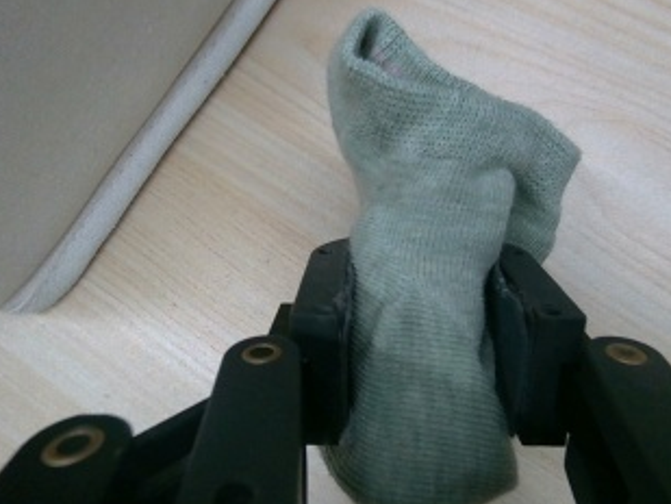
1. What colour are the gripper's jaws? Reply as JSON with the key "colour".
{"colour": "black"}
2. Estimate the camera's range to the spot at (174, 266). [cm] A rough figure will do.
15 cm
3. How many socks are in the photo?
One sock
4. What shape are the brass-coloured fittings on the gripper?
They are round, like rings.
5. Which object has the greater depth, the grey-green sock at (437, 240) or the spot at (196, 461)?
the grey-green sock at (437, 240)
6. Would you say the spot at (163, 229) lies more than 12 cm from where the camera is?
yes
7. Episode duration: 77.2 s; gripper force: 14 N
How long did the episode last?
77.2 s
